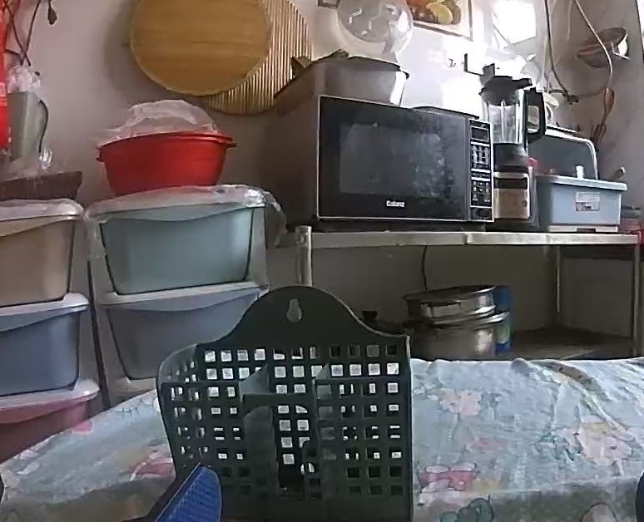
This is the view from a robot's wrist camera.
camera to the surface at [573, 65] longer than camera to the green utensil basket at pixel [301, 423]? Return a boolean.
true
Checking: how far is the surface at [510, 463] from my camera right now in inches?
15.0 inches or so.
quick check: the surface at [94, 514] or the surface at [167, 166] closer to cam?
I'd say the surface at [94, 514].
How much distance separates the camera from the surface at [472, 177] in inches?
Its depth is about 46.1 inches.
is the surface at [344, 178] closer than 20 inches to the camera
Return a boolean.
false
